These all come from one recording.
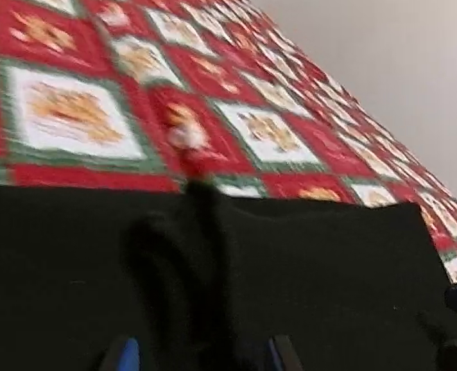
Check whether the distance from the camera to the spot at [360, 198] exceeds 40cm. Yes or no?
No.

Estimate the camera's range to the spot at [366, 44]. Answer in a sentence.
It's roughly 171.1cm from the lens.

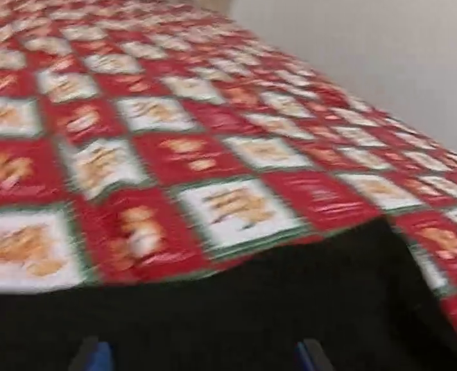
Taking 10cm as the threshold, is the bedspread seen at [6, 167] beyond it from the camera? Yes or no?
Yes.

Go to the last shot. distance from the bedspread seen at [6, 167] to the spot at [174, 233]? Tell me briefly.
15.5cm or so.

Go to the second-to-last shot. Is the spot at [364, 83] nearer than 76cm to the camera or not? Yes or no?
No.

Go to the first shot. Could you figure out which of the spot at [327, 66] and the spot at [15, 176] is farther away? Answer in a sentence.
The spot at [327, 66] is further.

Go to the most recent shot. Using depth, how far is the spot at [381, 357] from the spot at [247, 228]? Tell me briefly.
Around 13.9cm, point to point.

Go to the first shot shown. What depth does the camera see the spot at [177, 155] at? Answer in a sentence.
I'd estimate 25.0cm.

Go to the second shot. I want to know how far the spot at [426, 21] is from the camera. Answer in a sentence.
It's 145.8cm away.

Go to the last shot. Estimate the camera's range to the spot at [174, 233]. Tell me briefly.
Somewhere near 27.9cm.

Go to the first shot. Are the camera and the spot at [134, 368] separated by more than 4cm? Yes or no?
Yes.

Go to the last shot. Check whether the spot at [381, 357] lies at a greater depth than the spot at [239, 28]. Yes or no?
No.

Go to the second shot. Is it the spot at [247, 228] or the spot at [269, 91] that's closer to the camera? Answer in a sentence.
The spot at [247, 228] is closest.

